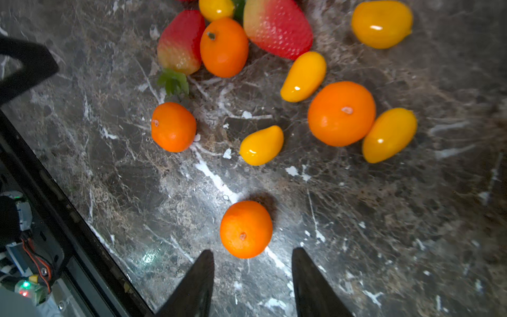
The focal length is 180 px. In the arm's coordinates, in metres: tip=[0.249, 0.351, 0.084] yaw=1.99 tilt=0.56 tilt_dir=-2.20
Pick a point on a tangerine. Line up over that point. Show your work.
Tangerine: pixel (245, 229)
Going straight down, the gripper lands at: (270, 223)
Offset right in the picture: about -0.017 m
Offset up in the picture: about -0.001 m
Picture right, in the arm's axes = (cos(yaw), sin(yaw)) = (cos(1.99), sin(1.99)) = (-0.407, 0.913)
Picture up, in the arm's axes = (-sin(yaw), cos(yaw)) = (-0.913, -0.407)
Move = offset right * picture right + offset up * picture up = -0.017 * (-0.407, 0.913) + (-0.001) * (-0.913, -0.407) = (0.008, -0.015) m
Goal = tip + move = (0.249, 0.351) + (0.008, -0.015) = (0.257, 0.336) m
Distance to move = sqrt(0.008^2 + (-0.015)^2) = 0.017 m
Lined up to begin with (within 0.02 m)? 0.017 < 0.02, so yes
